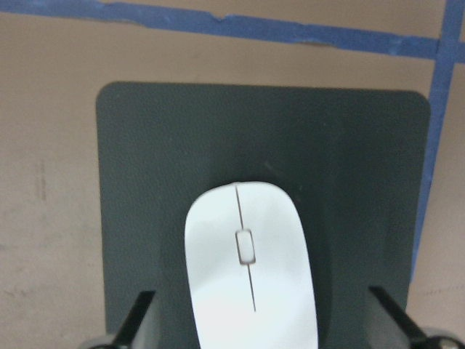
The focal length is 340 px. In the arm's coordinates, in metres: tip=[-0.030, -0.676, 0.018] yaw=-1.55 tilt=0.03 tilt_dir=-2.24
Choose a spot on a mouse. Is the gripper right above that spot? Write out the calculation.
Mouse: at (247, 262)
Spot straight below the gripper: (259, 298)
Gap right in the image ≈ -0.006 m
Gap up in the image ≈ 0.018 m
Image right, in the arm's axes = (cos(yaw), sin(yaw)) = (cos(-1.55), sin(-1.55)) = (0.021, -1.000)
Image up, in the arm's axes = (-sin(yaw), cos(yaw)) = (1.000, 0.021)
Move = gap right × image right + gap up × image up = -0.006 × (0.021, -1.000) + 0.018 × (1.000, 0.021) = (0.018, 0.006) m
New position = tip + move = (-0.030, -0.676) + (0.018, 0.006) = (-0.012, -0.670) m
Length of the move = √(0.018² + 0.006²) = 0.019 m
Lined up (within 0.02 m)? 0.019 < 0.02, so yes
